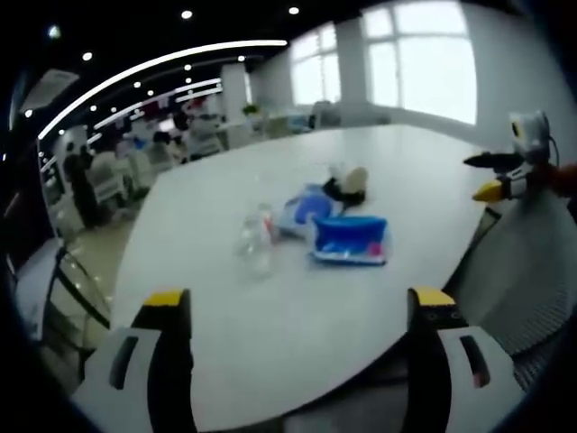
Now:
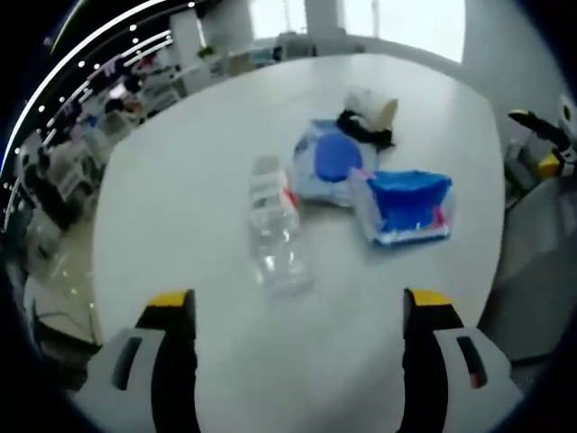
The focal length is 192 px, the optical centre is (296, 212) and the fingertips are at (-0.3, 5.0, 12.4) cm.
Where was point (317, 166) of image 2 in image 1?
[296, 214]
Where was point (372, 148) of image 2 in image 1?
[342, 204]
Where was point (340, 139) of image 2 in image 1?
[320, 198]
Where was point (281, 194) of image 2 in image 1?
[261, 223]
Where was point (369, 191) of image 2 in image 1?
[314, 226]
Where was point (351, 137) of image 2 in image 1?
[330, 197]
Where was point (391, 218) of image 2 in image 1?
[331, 245]
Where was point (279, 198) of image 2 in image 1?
[258, 225]
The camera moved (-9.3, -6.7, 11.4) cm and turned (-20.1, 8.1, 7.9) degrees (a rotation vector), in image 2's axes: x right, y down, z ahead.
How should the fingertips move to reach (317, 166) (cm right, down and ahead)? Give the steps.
In image 1: (296, 214)
Lens distortion: small
Corrected for the turn = (296, 214) rotated by (20.1, -8.1, -7.9) degrees = (263, 146)
Parallax in x = 263 − 317 = -54 px
Pixels from centre = 263 − 296 = -33 px
Depth = (focal length × move right − pixels from centre × move ahead) ÷ parallax = (192 × (-9.3) − (-33) × 11.4) ÷ (-54) = (-1785.6 − (-376.2)) ÷ (-54) = -1409.4 ÷ (-54) = 26.1 cm
Right of the camera ≈ 2.9 cm
Down from the camera ≈ -6.4 cm
Offset = (right, down, depth) − fingertips = (2.9, -6.4, 26.1) − (-0.3, 5.0, 12.4) = (3.2, -11.4, 13.7) cm
Between the fingers? no
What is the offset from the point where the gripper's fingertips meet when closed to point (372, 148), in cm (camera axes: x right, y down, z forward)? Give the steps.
In image 1: (342, 204)
Lens distortion: too large to triangulate
Estimated depth ≈ 28.3 cm
Right of the camera ≈ 12.4 cm
Down from the camera ≈ -10.4 cm
Offset = (right, down, depth) − fingertips = (12.4, -10.4, 28.3) − (-0.3, 5.0, 12.4) = (12.7, -15.4, 15.9) cm
Between the fingers? no
